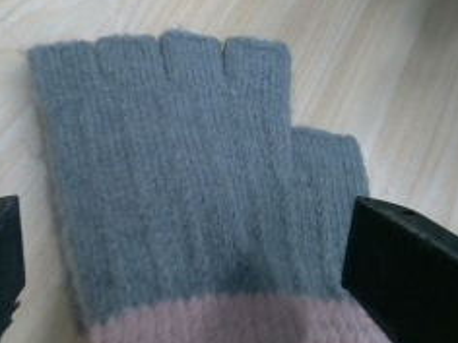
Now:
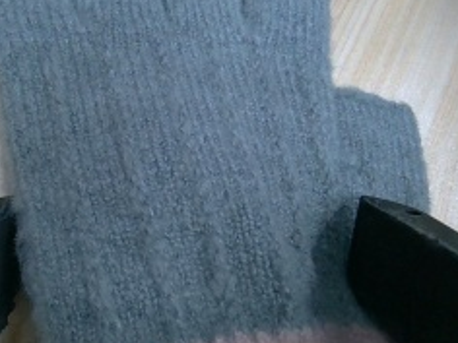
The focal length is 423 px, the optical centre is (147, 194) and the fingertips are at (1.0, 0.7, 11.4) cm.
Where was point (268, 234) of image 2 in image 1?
[233, 224]
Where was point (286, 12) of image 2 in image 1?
[255, 71]
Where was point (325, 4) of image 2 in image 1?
[286, 64]
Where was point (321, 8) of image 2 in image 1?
[283, 67]
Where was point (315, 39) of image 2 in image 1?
[277, 91]
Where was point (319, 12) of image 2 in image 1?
[281, 70]
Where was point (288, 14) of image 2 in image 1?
[257, 72]
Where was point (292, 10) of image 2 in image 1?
[260, 69]
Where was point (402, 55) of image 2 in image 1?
[348, 105]
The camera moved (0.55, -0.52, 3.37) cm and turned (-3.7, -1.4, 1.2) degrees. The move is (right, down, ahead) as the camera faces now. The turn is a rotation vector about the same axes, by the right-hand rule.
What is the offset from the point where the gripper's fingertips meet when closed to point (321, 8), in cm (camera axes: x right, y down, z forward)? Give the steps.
Match in image 1: (283, 67)
Lens distortion: small
Without the rotation = (283, 67) rotated by (3.7, 1.4, -1.2) degrees = (295, 32)
Parallax in x = 295 - 321 = -26 px
Pixels from centre = 295 - 147 = 148 px
Depth = (focal length · move right - pixels from centre · move ahead) / parallax = (423 · 0.55 - 148 · 3.37) / (-26) = (232.65 - 498.76) / (-26) = -266.11 / (-26) = 10.2 cm
Right of the camera = (x - centre x) · depth / focal length = (321 - 147) · 10.2 / 423 = 4.2 cm
Down from the camera = (y - centre y) · depth / focal length = (8 - 194) · 10.2 / 423 = -4.5 cm
Offset = (right, down, depth) - fingertips = (4.2, -4.5, 10.2) - (1.0, 0.7, 11.4) = (3.2, -5.2, -1.2) cm
Would closing now pinch that exact spot? no
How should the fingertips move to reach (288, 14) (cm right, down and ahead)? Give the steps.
Match in image 1: (257, 72)
Lens distortion: small, but there's too little parallax to triangulate reliably
Depth ≈ 10.6 cm
Right of the camera = (x - centre x) · depth / focal length = (288 - 147) · 10.6 / 423 = 3.5 cm
Down from the camera = (y - centre y) · depth / focal length = (14 - 194) · 10.6 / 423 = -4.5 cm
Offset = (right, down, depth) - fingertips = (3.5, -4.5, 10.6) - (1.0, 0.7, 11.4) = (2.5, -5.2, -0.8) cm
Would closing now pinch that exact spot? no
